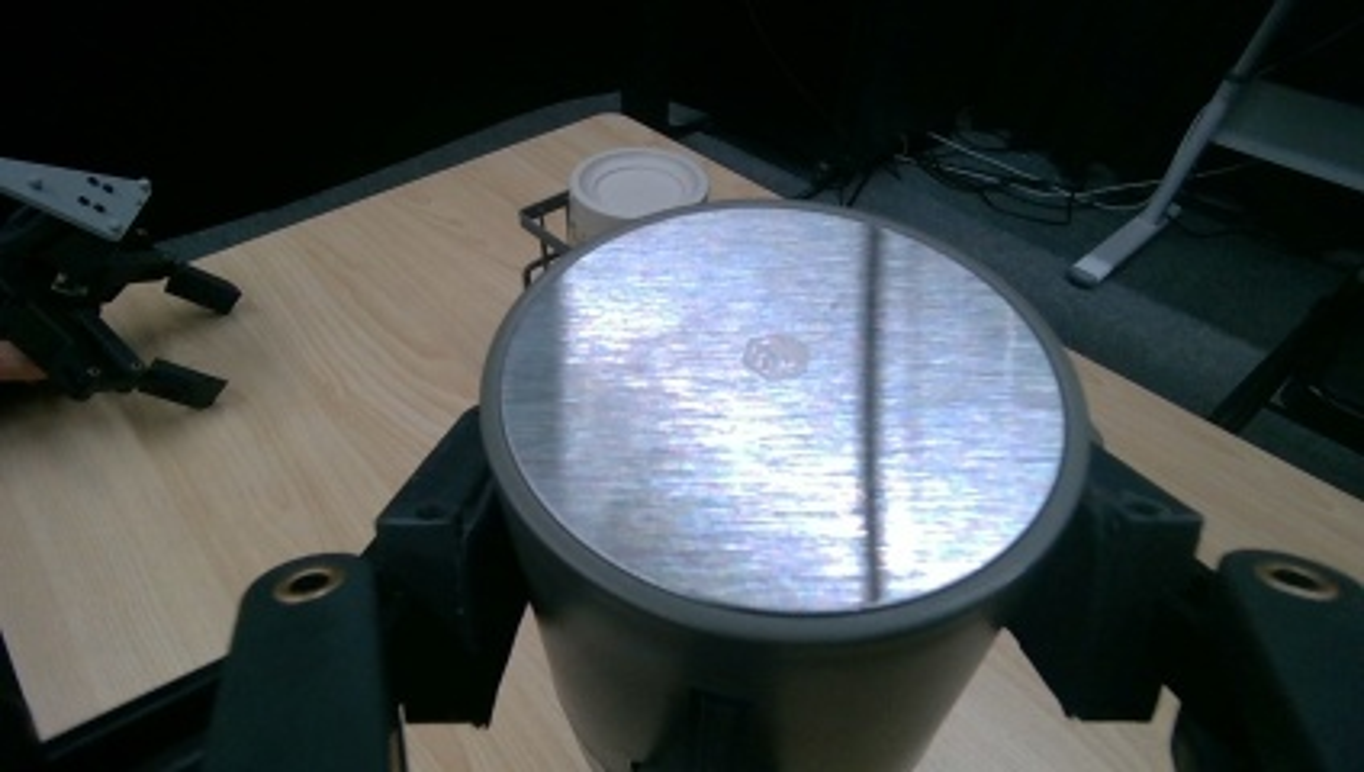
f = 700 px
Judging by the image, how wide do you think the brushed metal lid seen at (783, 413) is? 0.059 m
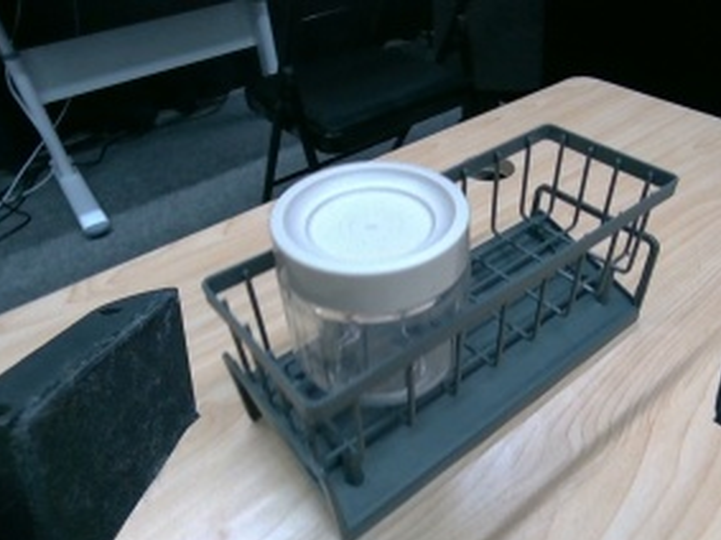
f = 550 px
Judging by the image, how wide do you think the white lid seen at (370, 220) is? 0.071 m
